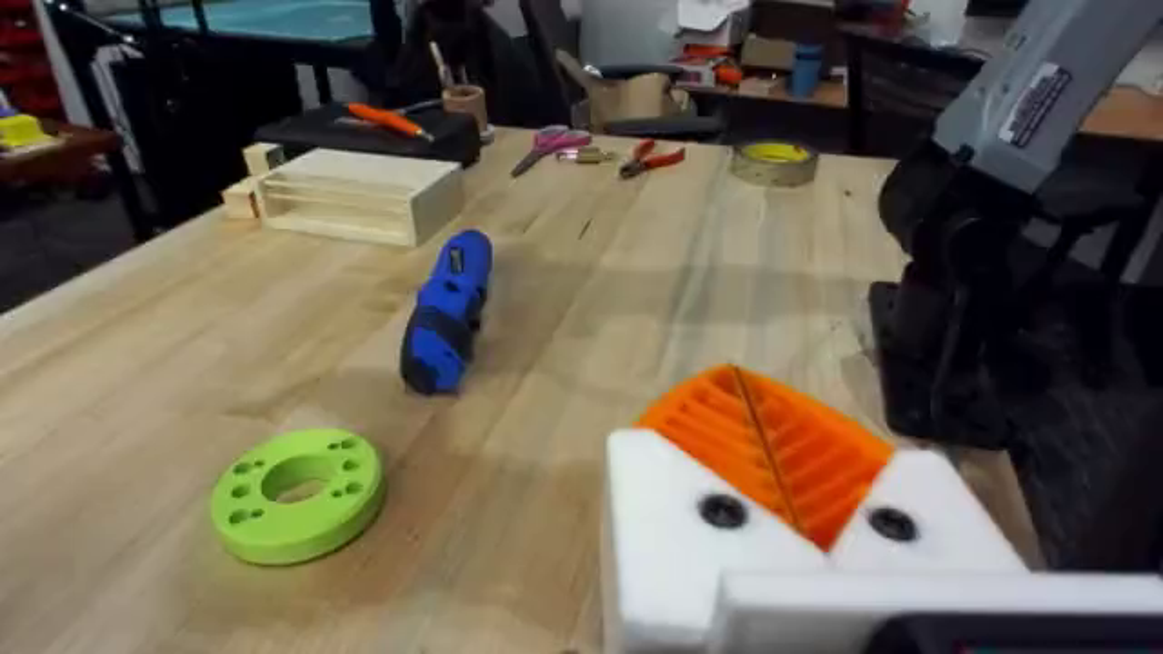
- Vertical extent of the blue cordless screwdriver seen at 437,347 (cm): 4.4
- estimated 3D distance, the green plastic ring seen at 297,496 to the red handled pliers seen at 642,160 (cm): 62.4
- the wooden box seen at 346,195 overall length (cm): 21.1
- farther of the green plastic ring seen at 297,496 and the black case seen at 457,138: black case
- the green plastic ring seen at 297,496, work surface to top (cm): 2.1
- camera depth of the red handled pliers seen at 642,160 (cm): 85.5
